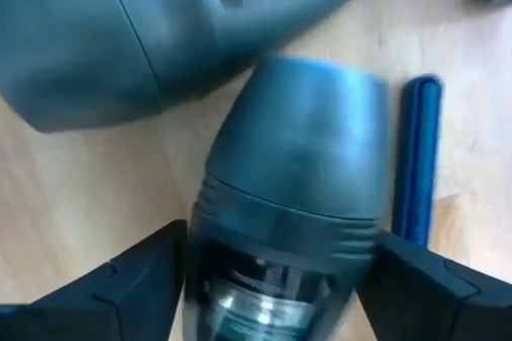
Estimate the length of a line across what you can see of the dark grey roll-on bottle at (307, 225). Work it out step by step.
Actual size ~ 4.5 cm
Edge pixels: (197, 198), (375, 243)
Size in pixels = sqrt((375 - 197)**2 + (243 - 198)**2) = 184 px
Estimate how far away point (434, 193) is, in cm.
10.3
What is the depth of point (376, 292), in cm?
8.8
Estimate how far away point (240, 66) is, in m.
0.09
